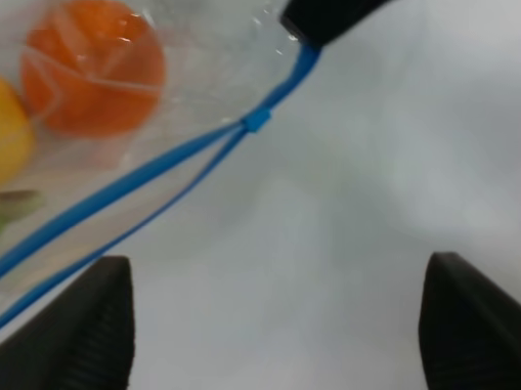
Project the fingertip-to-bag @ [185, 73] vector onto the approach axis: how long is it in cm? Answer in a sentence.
Counting only the direction the gripper points, the bag @ [185, 73] is ahead of the jaw tips by 25.4 cm.
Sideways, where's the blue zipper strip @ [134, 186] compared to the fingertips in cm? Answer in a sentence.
Compared with the fingertips, the blue zipper strip @ [134, 186] sits off to the side by 7.0 cm left.
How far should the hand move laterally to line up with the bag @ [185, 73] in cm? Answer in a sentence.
The sideways correction needed to align the end effector with the bag @ [185, 73] is 4.7 cm left.
